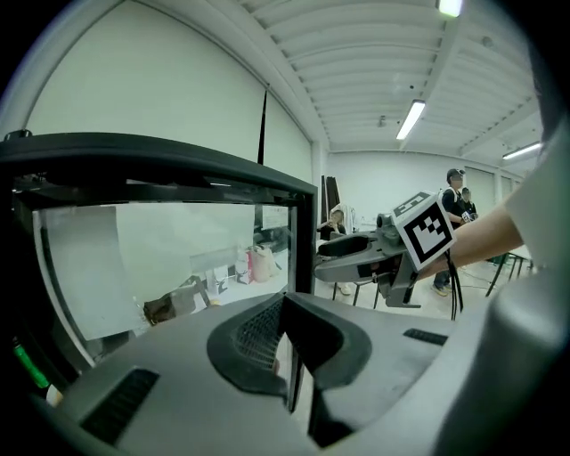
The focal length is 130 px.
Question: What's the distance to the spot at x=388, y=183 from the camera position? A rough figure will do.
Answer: 314 centimeters

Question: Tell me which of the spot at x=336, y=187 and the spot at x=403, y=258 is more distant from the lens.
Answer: The spot at x=336, y=187

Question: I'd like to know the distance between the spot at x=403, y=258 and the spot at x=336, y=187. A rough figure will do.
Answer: 309 centimeters

